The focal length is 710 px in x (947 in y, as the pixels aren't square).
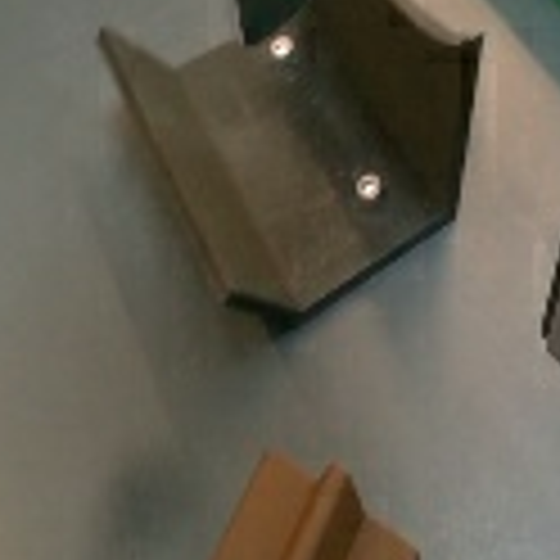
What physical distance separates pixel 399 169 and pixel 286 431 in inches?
3.91

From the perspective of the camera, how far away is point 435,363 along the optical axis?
0.265 m

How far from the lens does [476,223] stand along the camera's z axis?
0.960 ft

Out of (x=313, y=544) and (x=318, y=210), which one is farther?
(x=318, y=210)

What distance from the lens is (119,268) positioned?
0.973 ft

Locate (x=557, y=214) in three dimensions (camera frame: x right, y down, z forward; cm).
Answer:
(12.0, -2.1, 29.2)

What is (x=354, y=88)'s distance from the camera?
32.2 cm

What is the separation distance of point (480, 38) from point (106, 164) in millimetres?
170

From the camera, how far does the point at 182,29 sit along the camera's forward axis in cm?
35.8

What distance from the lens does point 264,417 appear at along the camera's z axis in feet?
0.860

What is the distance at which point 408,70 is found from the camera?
0.904 ft

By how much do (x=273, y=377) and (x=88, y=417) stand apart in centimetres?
6.8

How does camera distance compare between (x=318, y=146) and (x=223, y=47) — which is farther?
(x=223, y=47)

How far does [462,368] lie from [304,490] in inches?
3.30

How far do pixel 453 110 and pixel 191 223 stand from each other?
10.0cm

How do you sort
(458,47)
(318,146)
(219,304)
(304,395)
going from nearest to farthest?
(458,47) → (304,395) → (219,304) → (318,146)

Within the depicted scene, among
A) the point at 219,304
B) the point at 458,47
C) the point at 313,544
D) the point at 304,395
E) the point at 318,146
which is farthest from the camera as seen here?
the point at 318,146

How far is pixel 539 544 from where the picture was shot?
231 mm

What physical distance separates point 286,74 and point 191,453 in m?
0.142

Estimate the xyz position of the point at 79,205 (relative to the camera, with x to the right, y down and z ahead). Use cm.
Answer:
(-8.4, -2.4, 31.3)

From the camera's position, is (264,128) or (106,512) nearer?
(106,512)

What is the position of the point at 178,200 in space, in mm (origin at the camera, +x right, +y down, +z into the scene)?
(-36, -21, 262)

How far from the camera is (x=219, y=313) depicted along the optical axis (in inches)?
11.15
